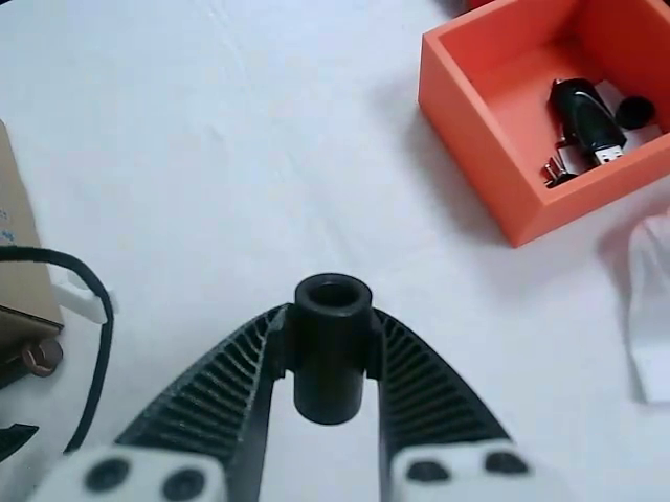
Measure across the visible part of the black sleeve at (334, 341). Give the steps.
True size ≈ 4.5 cm
Edge pixels: (334, 273), (334, 425)
Size in pixels = 425 − 273 = 152 px
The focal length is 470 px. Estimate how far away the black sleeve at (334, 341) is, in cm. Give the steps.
Depth = focal length × true size / size in pixels = 470 × 4.5 / 152 = 13.9 cm
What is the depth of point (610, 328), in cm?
21.6
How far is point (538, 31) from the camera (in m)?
0.257
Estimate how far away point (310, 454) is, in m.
0.211
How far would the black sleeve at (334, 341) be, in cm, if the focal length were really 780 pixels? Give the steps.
Depth = focal length × true size / size in pixels = 780 × 4.5 / 152 = 23.1 cm
